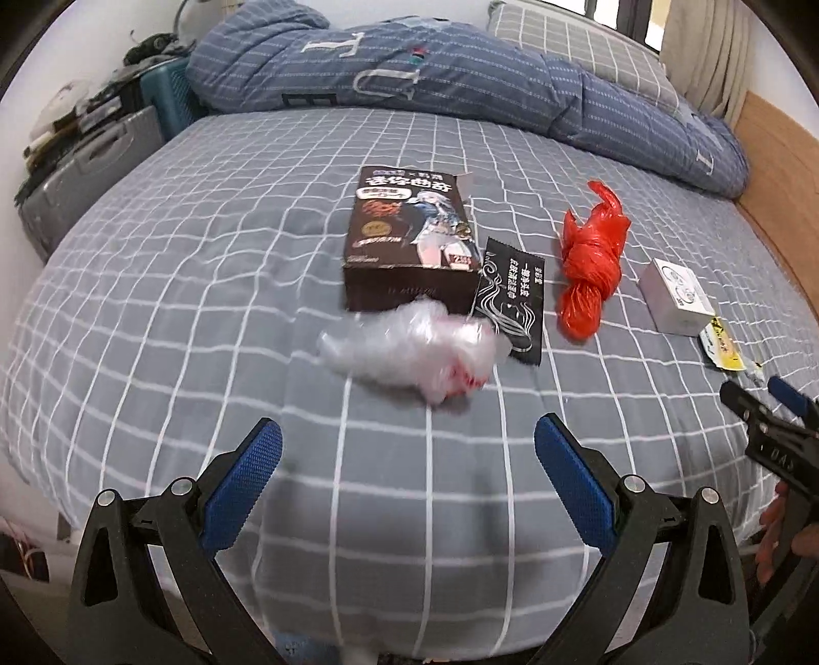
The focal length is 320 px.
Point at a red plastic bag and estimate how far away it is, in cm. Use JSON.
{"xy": [593, 248], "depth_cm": 22.1}
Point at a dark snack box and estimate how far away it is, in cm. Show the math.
Pixel: (410, 245)
Edges: (347, 237), (474, 241)
Span in pixels = √((474 - 347)² + (241 - 237)²) = 127 px
True span ≈ 8.7 cm
Distance = focal length · true span / span in pixels = 320 · 8.7 / 127 = 21.9 cm
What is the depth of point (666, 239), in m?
0.366
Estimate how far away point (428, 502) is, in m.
0.150
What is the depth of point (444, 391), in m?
0.169
